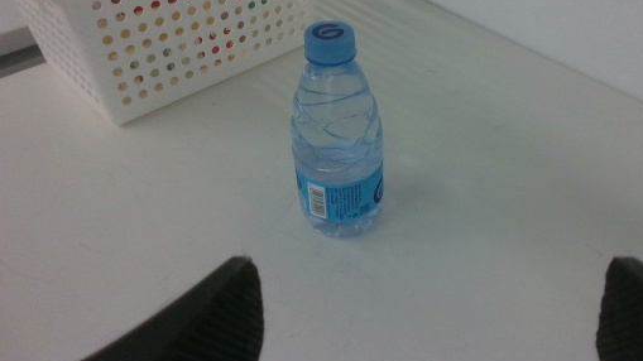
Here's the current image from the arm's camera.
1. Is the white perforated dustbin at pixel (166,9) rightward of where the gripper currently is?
nope
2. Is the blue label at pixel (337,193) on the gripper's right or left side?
left
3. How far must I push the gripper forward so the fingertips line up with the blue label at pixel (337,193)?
260 millimetres
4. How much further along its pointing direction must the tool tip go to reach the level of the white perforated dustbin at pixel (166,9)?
396 millimetres
